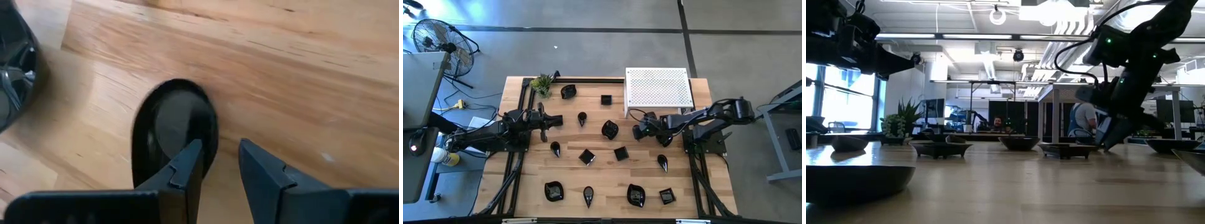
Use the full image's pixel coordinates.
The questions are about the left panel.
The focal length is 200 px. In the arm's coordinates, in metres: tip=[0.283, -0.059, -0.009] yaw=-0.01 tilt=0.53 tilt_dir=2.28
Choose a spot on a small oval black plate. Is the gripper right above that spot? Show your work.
Small oval black plate: pixel (174, 134)
Going straight down, the gripper lands at: (224, 145)
Error right in the image ≈ -0.029 m
Error up in the image ≈ 0.006 m
Image right, in the arm's axes = (cos(yaw), sin(yaw)) = (cos(-0.01), sin(-0.01)) = (1.000, -0.010)
Image up, in the arm's axes = (-sin(yaw), cos(yaw)) = (0.010, 1.000)
Move = error right × image right + error up × image up = -0.029 × (1.000, -0.010) + 0.006 × (0.010, 1.000) = (-0.029, 0.006) m
Target = tip + move = (0.283, -0.059) + (-0.029, 0.006) = (0.254, -0.053) m
Length of the move = √((-0.029)² + 0.006²) = 0.030 m
Lined up (within 0.02 m)? 0.030 ≥ 0.02, so no
